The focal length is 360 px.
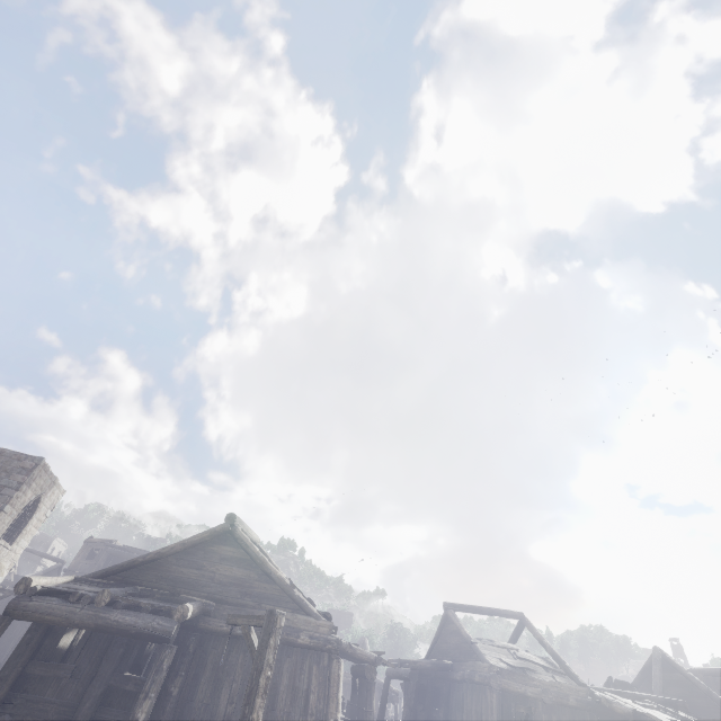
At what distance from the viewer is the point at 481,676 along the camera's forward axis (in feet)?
56.3

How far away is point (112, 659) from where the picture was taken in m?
10.8

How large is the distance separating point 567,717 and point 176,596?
18.2 m

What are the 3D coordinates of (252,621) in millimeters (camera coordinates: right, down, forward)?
(-2243, 5437, 7516)

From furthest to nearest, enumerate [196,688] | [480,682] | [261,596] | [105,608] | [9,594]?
[9,594], [480,682], [261,596], [196,688], [105,608]

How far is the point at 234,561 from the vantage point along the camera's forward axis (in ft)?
43.3

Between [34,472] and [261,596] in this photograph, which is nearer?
[261,596]

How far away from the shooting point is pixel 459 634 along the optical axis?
66.9 ft

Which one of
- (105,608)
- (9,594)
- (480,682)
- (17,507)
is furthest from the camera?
(17,507)

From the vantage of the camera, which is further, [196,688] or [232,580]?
[232,580]

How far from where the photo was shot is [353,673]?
60.4 ft

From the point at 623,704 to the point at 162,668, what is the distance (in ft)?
62.2

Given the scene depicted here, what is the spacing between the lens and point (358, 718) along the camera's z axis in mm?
16281

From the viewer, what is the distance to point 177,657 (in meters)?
11.1

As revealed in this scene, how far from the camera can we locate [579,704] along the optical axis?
54.6 feet

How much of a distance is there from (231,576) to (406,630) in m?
78.1

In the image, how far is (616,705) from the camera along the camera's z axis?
15766 millimetres

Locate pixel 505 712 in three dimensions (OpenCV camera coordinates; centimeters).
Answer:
(642, 1561, 1598)

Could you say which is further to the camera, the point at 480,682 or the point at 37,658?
the point at 480,682

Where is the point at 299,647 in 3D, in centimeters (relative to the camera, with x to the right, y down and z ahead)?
(-202, 945, 1188)

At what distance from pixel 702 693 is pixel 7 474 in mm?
42270

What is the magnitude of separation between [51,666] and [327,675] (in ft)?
26.8

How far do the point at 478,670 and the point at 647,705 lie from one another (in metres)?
7.14
